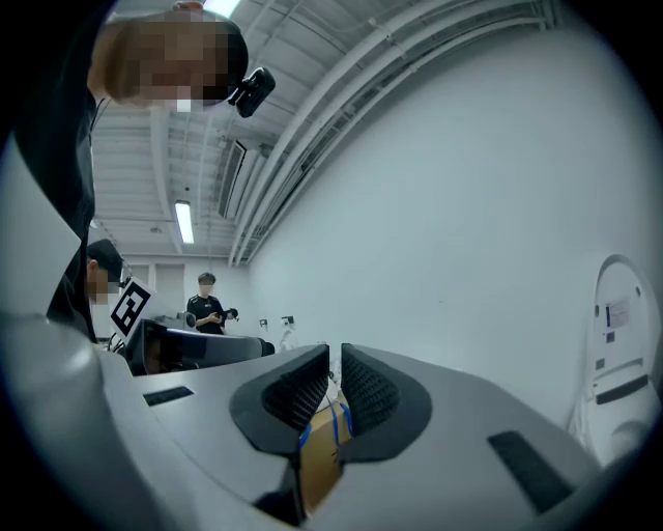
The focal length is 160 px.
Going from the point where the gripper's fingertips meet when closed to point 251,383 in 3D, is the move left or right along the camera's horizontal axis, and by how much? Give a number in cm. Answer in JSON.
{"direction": "left", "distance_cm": 2.8}

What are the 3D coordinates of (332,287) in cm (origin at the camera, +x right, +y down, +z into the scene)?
(-1.4, 19.2, 142.5)

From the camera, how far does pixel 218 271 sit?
3.374 meters

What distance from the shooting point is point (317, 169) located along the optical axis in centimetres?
165.8

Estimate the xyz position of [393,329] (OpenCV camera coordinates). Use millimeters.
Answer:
(392, 411, 959)

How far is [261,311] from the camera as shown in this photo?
2.999 meters

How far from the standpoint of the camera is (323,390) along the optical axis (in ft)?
0.313

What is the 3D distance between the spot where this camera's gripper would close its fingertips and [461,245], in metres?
0.896

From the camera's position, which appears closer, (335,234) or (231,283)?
(335,234)

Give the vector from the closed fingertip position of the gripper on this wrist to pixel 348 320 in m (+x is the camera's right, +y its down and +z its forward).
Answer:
(0.132, 0.396, 1.153)

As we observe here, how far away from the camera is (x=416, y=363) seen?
7.3 centimetres

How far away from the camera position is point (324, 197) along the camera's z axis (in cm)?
153.5

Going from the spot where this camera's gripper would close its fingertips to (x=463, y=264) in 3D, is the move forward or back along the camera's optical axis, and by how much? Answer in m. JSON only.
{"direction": "forward", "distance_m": 0.564}

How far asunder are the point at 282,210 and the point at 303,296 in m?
1.238

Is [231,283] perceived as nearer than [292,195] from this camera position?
No

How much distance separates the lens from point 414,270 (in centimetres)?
87.2

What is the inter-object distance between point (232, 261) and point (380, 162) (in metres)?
3.982

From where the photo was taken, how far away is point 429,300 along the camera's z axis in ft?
2.624

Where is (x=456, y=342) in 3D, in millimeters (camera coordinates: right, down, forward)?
(655, 405, 664)

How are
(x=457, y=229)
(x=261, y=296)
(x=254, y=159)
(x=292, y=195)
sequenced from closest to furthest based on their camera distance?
1. (x=457, y=229)
2. (x=254, y=159)
3. (x=292, y=195)
4. (x=261, y=296)

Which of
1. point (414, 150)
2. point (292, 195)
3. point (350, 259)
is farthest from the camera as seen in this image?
point (292, 195)

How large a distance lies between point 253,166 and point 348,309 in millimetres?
1839

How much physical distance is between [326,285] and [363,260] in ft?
1.577

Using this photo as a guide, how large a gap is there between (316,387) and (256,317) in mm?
3865

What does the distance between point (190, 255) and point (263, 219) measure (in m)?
2.378

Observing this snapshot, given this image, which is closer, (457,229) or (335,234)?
(457,229)

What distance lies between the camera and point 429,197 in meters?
0.798
